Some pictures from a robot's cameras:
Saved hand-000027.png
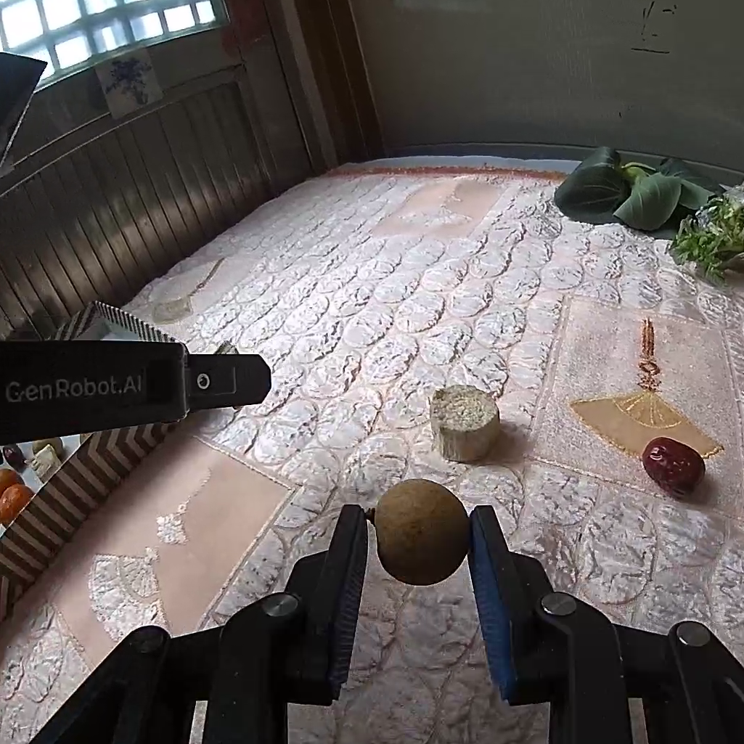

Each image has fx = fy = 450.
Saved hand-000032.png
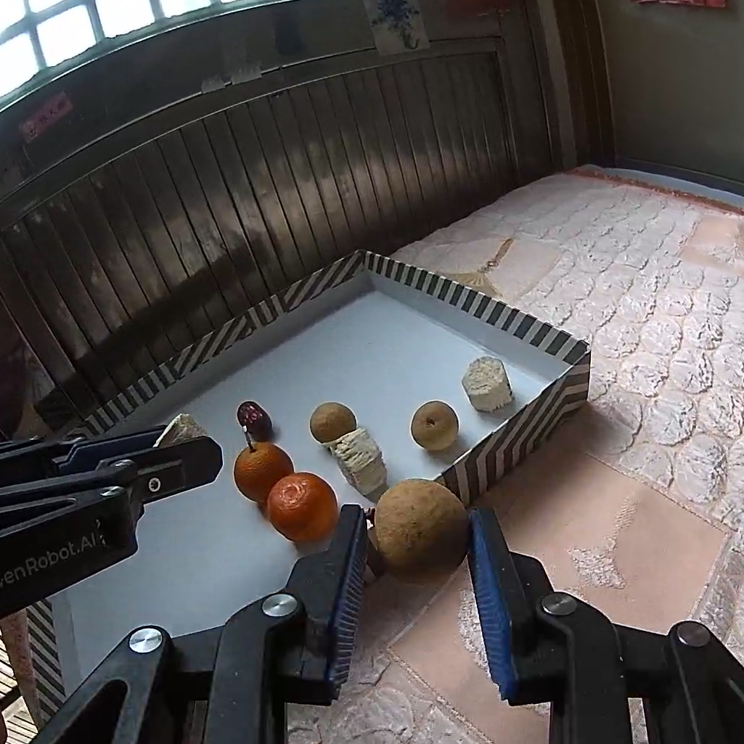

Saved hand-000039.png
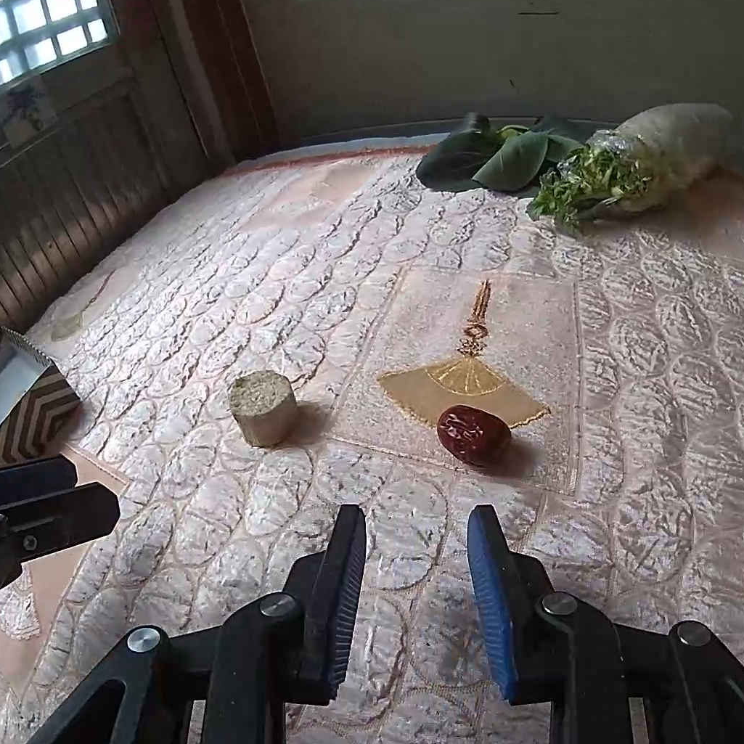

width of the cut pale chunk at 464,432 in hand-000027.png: 2.9cm
